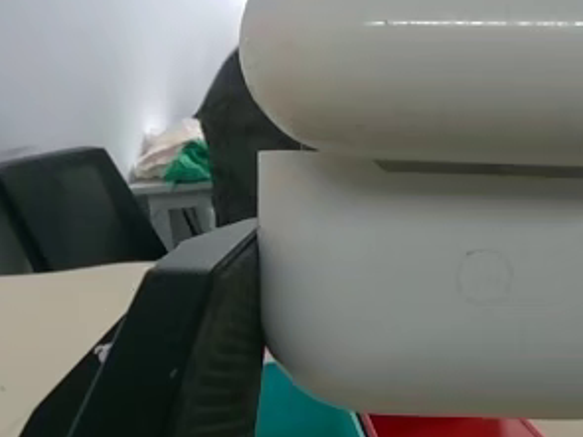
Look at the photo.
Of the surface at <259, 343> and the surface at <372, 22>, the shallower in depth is the surface at <372, 22>.
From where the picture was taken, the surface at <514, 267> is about 82 mm away.
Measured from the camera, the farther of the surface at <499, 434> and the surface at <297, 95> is the surface at <499, 434>.
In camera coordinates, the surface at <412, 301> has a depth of 84 mm.
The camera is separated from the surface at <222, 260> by 86 mm.
